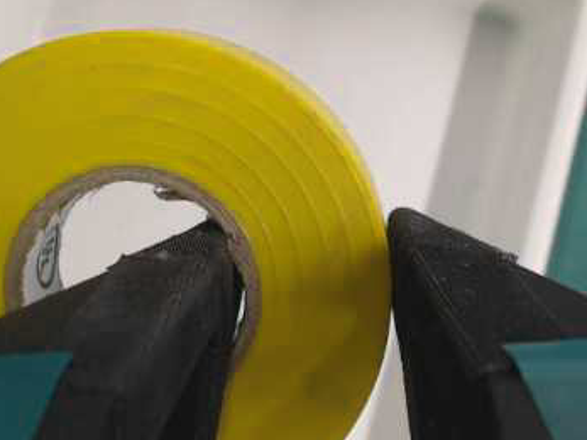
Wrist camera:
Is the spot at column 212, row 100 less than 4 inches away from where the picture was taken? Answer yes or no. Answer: No.
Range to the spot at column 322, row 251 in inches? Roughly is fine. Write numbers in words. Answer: Six inches.
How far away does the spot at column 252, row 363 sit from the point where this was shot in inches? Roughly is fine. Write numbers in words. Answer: Six inches.
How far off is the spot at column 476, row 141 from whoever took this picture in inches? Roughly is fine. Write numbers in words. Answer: Sixteen inches.
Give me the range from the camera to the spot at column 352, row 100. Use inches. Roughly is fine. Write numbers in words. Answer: Sixteen inches.
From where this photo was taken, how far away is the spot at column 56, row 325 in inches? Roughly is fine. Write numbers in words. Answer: Four inches.
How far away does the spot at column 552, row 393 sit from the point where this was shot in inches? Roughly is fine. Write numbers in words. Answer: Four inches.
